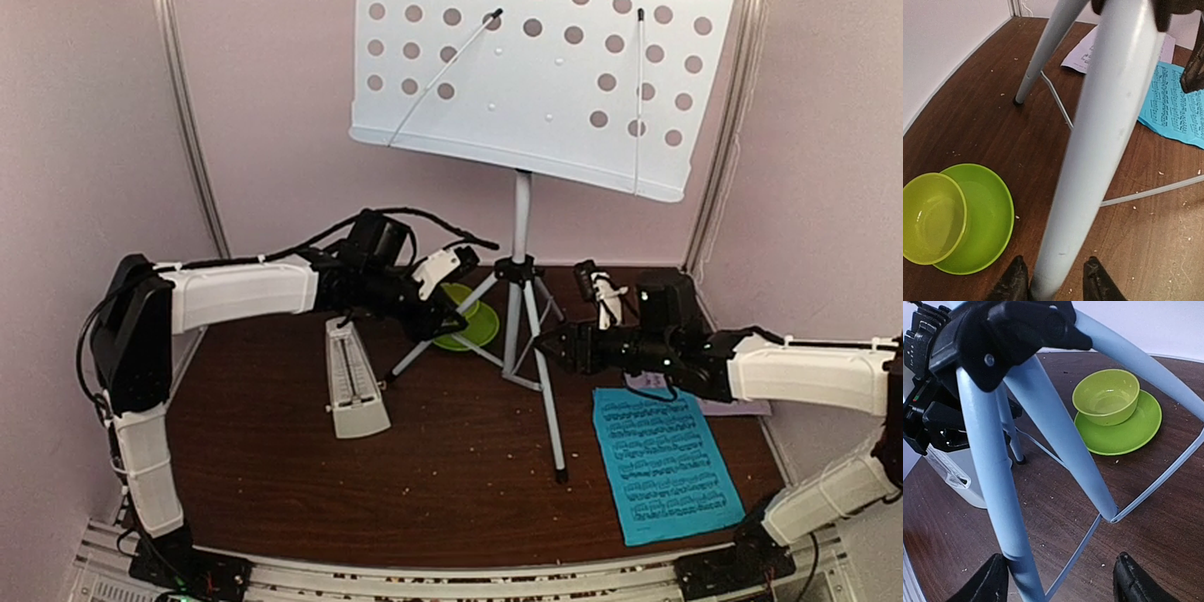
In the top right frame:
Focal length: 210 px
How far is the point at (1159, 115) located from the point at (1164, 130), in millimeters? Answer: Around 32mm.
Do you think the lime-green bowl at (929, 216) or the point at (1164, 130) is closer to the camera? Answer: The lime-green bowl at (929, 216).
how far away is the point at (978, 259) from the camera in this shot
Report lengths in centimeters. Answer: Around 22.2cm.
